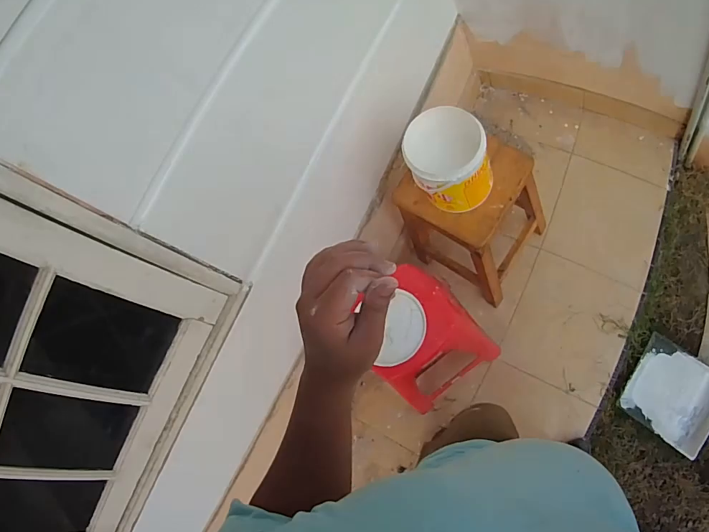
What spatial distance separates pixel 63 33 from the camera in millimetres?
442

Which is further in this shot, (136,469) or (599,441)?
(599,441)

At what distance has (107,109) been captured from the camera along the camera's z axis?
21.46 inches

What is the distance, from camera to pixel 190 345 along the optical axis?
2.820 ft

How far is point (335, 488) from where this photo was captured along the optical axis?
0.403 meters

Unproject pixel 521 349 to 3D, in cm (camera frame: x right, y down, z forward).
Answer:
(52.2, 25.1, 128.1)

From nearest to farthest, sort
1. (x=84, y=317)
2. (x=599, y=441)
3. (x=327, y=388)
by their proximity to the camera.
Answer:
1. (x=327, y=388)
2. (x=599, y=441)
3. (x=84, y=317)

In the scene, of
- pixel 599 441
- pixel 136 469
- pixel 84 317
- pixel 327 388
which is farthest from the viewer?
pixel 84 317

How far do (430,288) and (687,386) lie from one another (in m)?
0.946

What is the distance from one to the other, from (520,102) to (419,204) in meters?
0.778

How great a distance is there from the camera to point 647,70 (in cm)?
104.1

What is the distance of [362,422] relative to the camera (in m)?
1.430

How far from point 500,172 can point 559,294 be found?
52.1cm

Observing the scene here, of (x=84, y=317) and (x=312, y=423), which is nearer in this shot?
(x=312, y=423)

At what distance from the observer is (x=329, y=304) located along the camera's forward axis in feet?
1.127

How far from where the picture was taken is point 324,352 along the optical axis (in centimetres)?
35.6

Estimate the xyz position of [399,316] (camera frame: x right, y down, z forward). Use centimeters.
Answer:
(10.6, 11.7, 102.8)

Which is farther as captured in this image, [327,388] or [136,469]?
[136,469]

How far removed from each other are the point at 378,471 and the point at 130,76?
4.399 ft

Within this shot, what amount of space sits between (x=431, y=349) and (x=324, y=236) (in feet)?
1.250

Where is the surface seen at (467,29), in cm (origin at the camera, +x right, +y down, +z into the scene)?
(41.6, -80.8, 134.4)

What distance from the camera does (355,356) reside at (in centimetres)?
36.0

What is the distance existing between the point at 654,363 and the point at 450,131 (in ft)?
3.159
